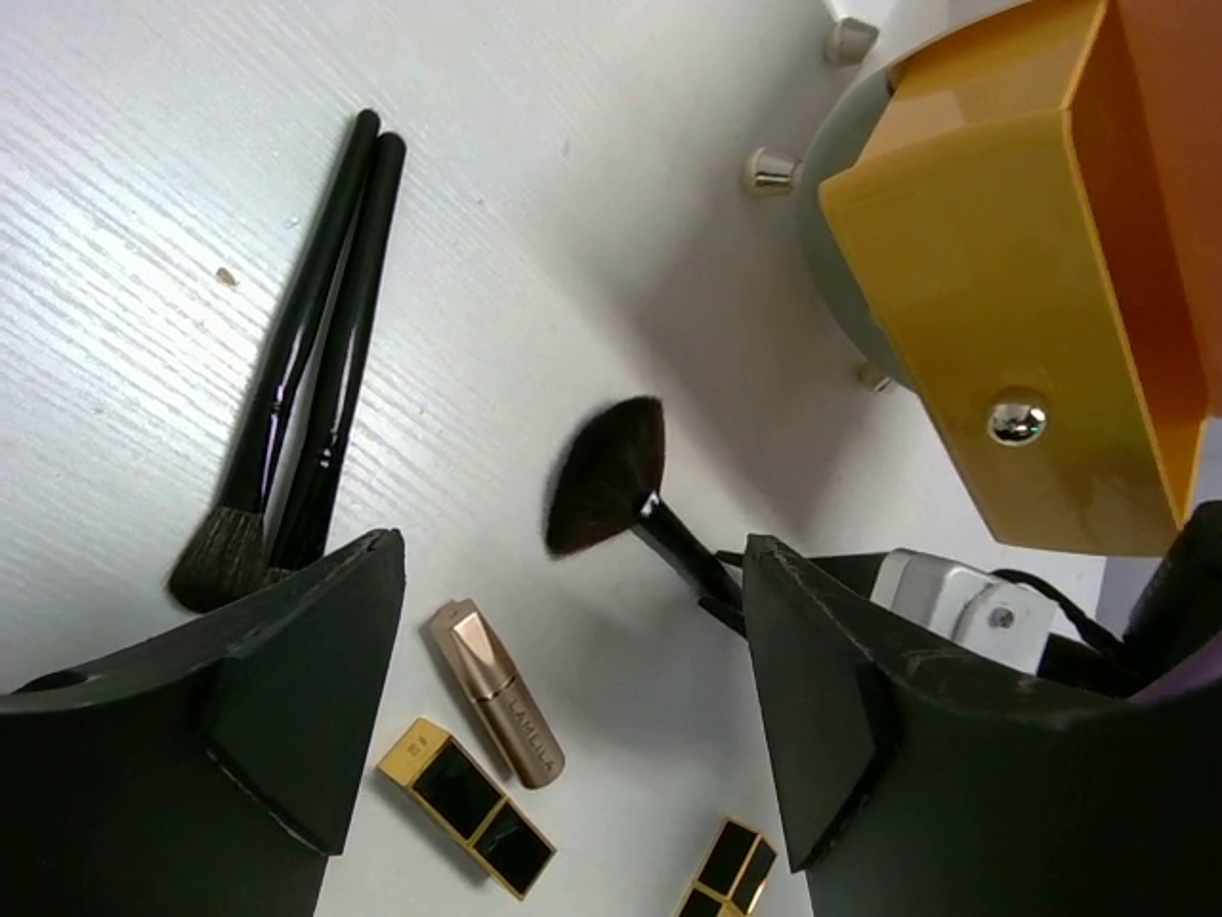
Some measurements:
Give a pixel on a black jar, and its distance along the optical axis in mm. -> I can't tell, because I don't see any black jar.
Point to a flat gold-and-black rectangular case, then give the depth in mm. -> 468,812, 263 mm
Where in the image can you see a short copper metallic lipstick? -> 499,694
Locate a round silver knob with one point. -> 1012,419
